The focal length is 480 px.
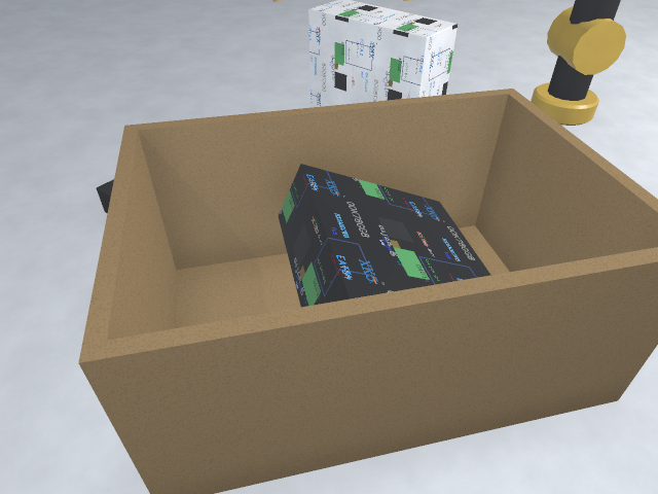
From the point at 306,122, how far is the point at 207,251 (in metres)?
0.179

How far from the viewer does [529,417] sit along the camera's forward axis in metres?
0.393

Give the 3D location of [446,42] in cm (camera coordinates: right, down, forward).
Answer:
(12.6, -21.8, 51.6)

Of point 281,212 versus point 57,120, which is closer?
point 281,212

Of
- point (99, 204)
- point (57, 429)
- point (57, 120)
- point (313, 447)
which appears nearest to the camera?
point (313, 447)

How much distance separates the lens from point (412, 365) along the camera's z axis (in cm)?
30.5

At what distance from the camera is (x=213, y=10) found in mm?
1319

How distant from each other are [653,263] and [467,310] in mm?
121

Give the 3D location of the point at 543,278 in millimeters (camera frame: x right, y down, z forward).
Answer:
(125, 18, 282)

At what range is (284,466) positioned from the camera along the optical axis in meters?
0.351

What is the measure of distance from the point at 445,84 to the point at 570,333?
0.339 metres

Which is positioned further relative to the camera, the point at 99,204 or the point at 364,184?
the point at 99,204

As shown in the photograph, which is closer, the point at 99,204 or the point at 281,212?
the point at 281,212

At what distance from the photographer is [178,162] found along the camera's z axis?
1.475 ft

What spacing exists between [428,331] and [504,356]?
74mm

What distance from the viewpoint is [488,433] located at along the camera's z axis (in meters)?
0.389

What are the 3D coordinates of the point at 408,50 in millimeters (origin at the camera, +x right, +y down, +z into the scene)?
(83, -203, 501)

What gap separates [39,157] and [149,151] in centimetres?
39.0

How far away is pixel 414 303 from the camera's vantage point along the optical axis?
0.267 meters

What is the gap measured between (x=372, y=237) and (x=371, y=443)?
16.1cm

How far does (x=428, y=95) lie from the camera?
535 mm

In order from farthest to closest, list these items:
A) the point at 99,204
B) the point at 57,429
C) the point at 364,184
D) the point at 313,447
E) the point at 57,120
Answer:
1. the point at 57,120
2. the point at 99,204
3. the point at 364,184
4. the point at 57,429
5. the point at 313,447

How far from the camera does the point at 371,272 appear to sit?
0.363m
